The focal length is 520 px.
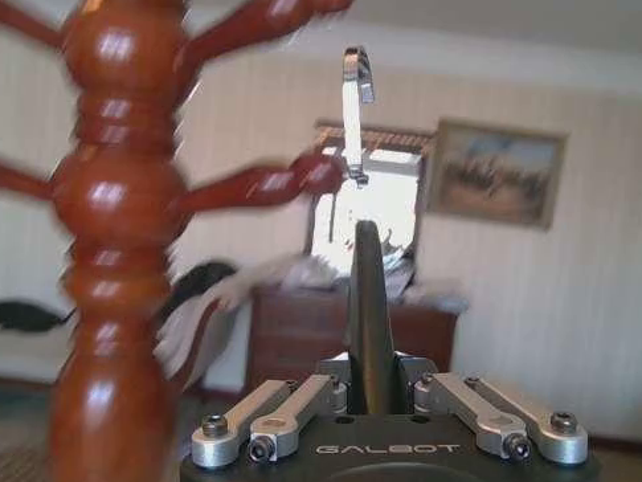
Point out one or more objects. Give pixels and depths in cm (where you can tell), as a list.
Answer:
- black clothes hanger (368, 303)
- coat stand (117, 231): 32.3 cm

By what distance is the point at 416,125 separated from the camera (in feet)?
10.92

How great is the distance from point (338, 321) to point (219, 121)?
1519 mm

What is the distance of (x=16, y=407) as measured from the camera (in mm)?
3060

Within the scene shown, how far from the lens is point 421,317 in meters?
2.91

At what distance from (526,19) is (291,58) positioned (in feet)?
4.64

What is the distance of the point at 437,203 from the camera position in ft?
10.95

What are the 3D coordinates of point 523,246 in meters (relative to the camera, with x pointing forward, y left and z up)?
(3.318, -1.311, -0.039)

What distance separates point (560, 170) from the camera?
3.27m

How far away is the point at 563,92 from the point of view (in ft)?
10.64

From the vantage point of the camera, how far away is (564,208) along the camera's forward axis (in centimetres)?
328.6

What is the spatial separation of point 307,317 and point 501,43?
204.1 centimetres

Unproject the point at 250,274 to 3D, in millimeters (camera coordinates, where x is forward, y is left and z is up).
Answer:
(3143, 415, -203)

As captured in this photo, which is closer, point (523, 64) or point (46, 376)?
point (46, 376)

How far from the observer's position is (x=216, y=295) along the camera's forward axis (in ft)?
8.90

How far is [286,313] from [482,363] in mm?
1376

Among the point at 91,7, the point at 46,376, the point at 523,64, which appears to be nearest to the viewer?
the point at 91,7
